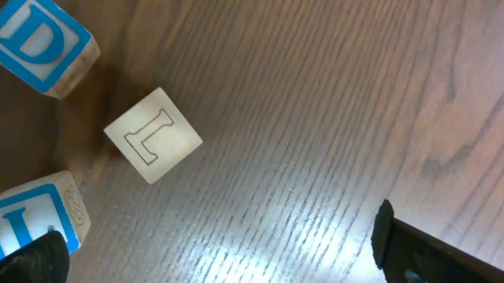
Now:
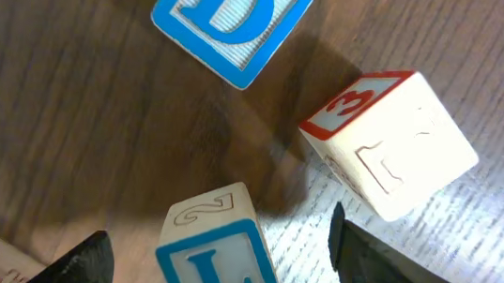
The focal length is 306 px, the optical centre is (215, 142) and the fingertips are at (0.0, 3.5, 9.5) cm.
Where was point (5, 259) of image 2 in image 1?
out of view
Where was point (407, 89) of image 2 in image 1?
[153, 97]
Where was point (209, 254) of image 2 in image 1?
[20, 211]
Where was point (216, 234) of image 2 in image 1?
[25, 195]
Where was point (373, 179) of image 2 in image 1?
[137, 154]
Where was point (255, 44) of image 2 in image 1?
[52, 65]
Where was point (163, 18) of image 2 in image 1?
out of view
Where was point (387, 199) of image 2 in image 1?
[147, 168]
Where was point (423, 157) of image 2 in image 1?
[168, 140]
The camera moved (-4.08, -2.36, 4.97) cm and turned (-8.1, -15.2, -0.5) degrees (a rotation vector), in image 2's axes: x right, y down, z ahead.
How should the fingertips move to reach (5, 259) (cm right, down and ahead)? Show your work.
Match in image 1: out of view, so can't triangulate
Estimated depth ≈ 11.5 cm
Right of the camera = (x - centre x) * depth / focal length = (5 - 215) * 11.5 / 306 = -7.9 cm
Down from the camera = (y - centre y) * depth / focal length = (259 - 142) * 11.5 / 306 = 4.4 cm
From the fingertips = (right, down, depth) - fingertips = (-7.9, 4.4, 11.5) - (0.0, 3.5, 9.5) = (-7.9, 0.9, 2.0) cm
Between the fingers? no
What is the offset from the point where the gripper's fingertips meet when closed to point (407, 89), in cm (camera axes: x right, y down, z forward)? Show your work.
Match in image 1: (153, 97)
Lens distortion: small
Without the rotation = (153, 97) rotated by (8.1, 15.2, 0.5) degrees = (235, 52)
Shift in x = 235 - 407 = -172 px
Pixels from centre = 235 - 215 = 20 px
Depth = (focal length * move right - pixels from centre * move ahead) / shift = (306 * (-4.08) - 20 * 4.97) / (-172) = (-1248.48 - 99.4) / (-172) = -1347.88 / (-172) = 7.8 cm
Right of the camera = (x - centre x) * depth / focal length = (407 - 215) * 7.8 / 306 = 4.9 cm
Down from the camera = (y - centre y) * depth / focal length = (89 - 142) * 7.8 / 306 = -1.4 cm
From the fingertips = (right, down, depth) - fingertips = (4.9, -1.4, 7.8) - (0.0, 3.5, 9.5) = (4.9, -4.9, -1.7) cm
Between the fingers? no
